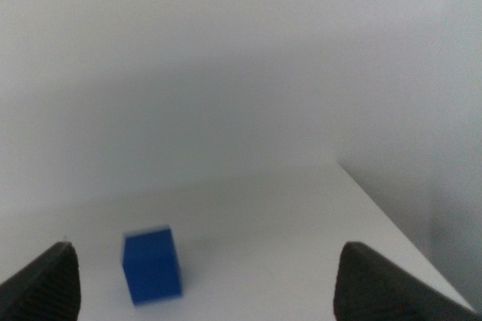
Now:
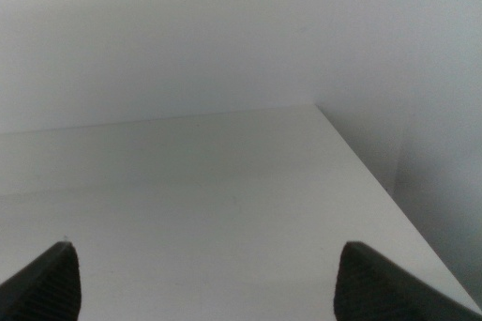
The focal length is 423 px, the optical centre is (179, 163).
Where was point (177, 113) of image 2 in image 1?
[200, 179]
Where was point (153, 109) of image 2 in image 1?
[176, 177]
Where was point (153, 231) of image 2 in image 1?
[182, 303]
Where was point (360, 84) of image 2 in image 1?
[379, 142]
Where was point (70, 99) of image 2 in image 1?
[97, 172]
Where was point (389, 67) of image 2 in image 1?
[406, 124]
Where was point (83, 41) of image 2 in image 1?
[108, 119]
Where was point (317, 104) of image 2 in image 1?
[338, 164]
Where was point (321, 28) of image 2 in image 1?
[333, 92]
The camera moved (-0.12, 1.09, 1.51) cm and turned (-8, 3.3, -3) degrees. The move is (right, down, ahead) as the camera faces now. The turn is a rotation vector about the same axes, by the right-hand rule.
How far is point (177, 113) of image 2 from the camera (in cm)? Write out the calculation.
Same point in image 1: (200, 179)
Lens distortion: small
With the camera's turn undone = (200, 179) rotated by (8, -3.3, 3) degrees = (176, 120)
Disparity in y = 120 - 113 = 7 px, too small to triangulate
Depth by eye ~ 63.3 cm
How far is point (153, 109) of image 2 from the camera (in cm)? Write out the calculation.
Same point in image 1: (176, 177)
Lens distortion: small
With the camera's turn undone = (176, 177) rotated by (8, -3.3, 3) degrees = (152, 117)
Disparity in y = 117 - 109 = 8 px, too small to triangulate
Depth by eye ~ 62.8 cm
